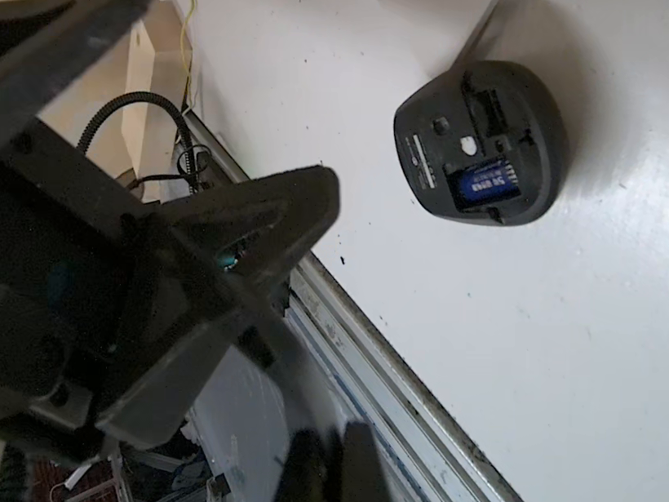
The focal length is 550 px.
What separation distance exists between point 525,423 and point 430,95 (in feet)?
0.468

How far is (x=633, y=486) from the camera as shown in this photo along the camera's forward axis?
0.223 m

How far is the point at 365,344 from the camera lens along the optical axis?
0.366 meters

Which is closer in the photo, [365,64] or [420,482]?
[365,64]

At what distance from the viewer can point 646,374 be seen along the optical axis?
7.95 inches

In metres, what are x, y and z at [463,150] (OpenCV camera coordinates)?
(0.050, -0.037, 0.211)

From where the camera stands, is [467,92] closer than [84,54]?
No

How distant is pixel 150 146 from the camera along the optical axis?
0.603m

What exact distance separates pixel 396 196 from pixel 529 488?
140 millimetres

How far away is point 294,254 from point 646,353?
4.97 inches

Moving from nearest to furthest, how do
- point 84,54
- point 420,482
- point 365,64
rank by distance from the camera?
point 84,54
point 365,64
point 420,482

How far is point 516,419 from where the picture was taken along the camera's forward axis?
267 mm

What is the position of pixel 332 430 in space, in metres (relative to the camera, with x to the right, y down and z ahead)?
(-0.001, 0.027, 0.098)

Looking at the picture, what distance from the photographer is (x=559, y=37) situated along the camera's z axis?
18.6cm

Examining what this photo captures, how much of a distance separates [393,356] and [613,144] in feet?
0.654

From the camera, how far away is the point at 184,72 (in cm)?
54.2

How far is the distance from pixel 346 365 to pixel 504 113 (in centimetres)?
24.4

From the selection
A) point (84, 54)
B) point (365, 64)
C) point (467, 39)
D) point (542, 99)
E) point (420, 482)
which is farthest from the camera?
point (420, 482)

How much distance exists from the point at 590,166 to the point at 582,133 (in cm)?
1.1

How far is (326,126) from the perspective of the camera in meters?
0.339

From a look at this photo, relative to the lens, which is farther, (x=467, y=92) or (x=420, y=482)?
(x=420, y=482)

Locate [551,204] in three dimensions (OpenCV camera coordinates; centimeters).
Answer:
(7.7, -1.7, 19.8)

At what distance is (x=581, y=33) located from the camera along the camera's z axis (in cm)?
17.8
